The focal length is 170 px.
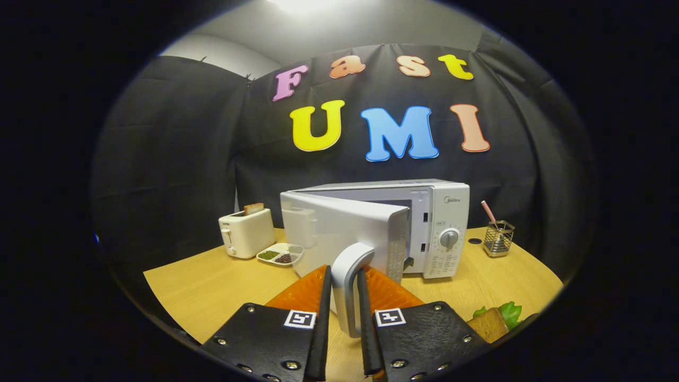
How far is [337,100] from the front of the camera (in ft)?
2.512

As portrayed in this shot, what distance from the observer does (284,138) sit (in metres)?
0.864

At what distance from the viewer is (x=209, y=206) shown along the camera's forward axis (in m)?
0.792

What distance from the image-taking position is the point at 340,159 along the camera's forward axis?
0.789 meters

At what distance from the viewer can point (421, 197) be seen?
30.9cm

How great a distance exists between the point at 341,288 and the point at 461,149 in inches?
31.49

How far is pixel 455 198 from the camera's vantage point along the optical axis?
0.274 m

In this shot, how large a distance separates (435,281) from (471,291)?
97mm

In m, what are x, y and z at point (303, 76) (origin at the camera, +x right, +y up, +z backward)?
(-0.265, 0.884, -0.815)

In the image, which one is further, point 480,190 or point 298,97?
point 298,97

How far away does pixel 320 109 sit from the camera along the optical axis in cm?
79.5

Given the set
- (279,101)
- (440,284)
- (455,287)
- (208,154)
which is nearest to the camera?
(455,287)

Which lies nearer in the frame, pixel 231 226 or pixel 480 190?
pixel 231 226

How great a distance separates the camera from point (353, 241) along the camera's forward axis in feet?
0.510

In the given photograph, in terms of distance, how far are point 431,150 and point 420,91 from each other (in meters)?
0.369

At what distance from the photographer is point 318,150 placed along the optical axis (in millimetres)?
817

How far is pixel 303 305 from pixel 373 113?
2.772 feet

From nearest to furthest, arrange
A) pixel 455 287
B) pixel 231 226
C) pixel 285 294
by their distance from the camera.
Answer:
pixel 285 294 → pixel 455 287 → pixel 231 226

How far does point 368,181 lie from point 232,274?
667 mm

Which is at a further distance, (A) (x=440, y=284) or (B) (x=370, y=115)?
(B) (x=370, y=115)

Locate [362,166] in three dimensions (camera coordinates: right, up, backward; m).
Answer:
(0.079, 0.162, -0.764)

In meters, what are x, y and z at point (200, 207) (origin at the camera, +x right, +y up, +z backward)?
(-0.817, -0.063, -0.730)

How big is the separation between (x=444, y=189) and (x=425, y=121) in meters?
0.569
